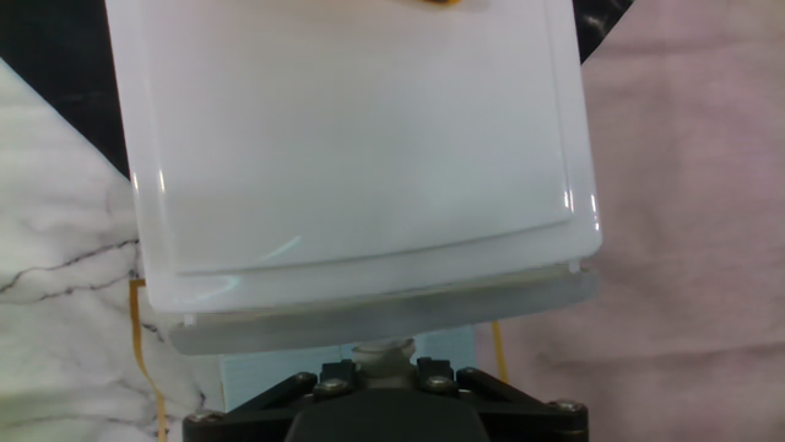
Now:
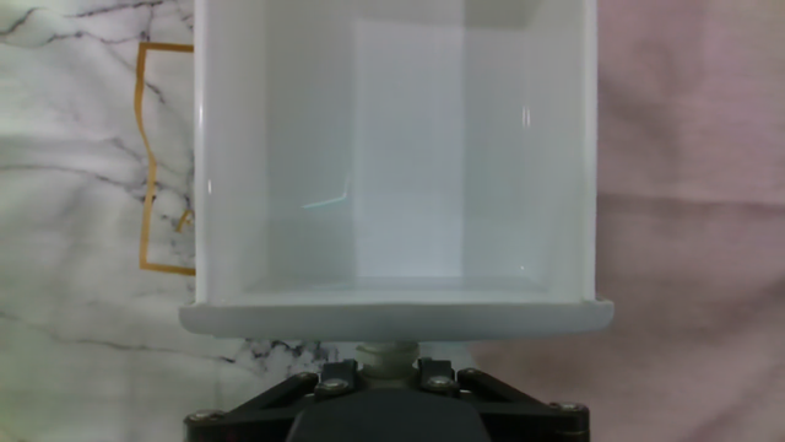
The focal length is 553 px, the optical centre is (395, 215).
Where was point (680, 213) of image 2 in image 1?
[685, 364]
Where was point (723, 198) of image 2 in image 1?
[724, 343]
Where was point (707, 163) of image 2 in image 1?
[703, 312]
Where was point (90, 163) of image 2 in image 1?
[99, 409]
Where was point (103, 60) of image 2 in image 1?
[96, 306]
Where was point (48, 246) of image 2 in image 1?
out of view
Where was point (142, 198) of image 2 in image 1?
[155, 434]
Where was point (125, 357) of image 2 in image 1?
out of view
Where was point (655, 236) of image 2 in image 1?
[665, 391]
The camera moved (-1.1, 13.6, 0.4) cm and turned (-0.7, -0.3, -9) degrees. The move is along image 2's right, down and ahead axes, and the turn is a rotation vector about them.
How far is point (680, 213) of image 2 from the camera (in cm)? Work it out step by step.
Same point in image 1: (685, 364)
Lens distortion: small
With the camera's turn undone = (685, 364) rotated by (0.7, 0.3, 9) degrees = (661, 401)
Parallax in y = 401 - 213 = 188 px
Pixels from centre = 401 - 215 = 186 px
Depth = (focal length × move down - pixels from centre × move ahead) / parallax = (553 × 13.6 - 186 × 0.4) / 188 = (7520.8 - 74.4) / 188 = 7446.4 / 188 = 39.6 cm
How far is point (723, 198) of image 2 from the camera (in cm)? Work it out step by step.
Same point in image 1: (724, 343)
Lens distortion: small
With the camera's turn undone = (724, 343) rotated by (0.7, 0.3, 9) degrees = (703, 386)
Parallax in y = 386 - 198 = 188 px
Pixels from centre = 386 - 215 = 171 px
Depth = (focal length × move down - pixels from centre × move ahead) / parallax = (553 × 13.6 - 171 × 0.4) / 188 = (7520.8 - 68.4) / 188 = 7452.4 / 188 = 39.6 cm
